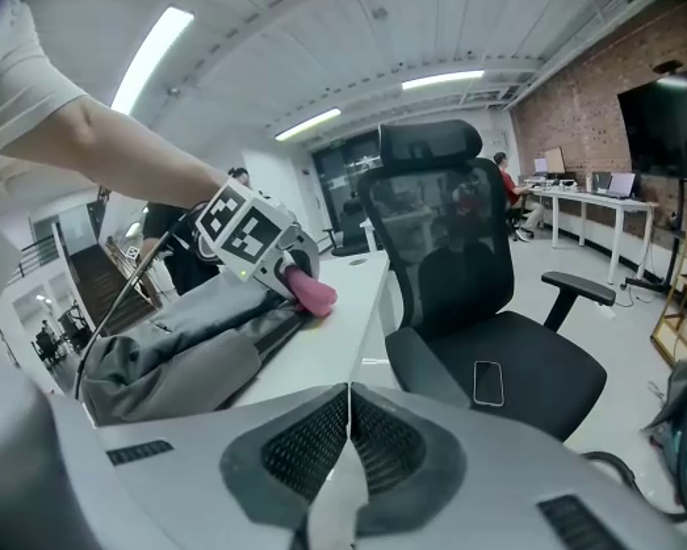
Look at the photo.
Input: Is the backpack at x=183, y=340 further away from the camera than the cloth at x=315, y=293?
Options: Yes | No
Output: No
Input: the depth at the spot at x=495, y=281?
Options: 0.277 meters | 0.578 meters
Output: 0.578 meters
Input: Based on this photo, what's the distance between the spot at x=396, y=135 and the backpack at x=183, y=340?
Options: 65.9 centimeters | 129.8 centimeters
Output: 65.9 centimeters
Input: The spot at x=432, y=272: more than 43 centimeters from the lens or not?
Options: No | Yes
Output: Yes
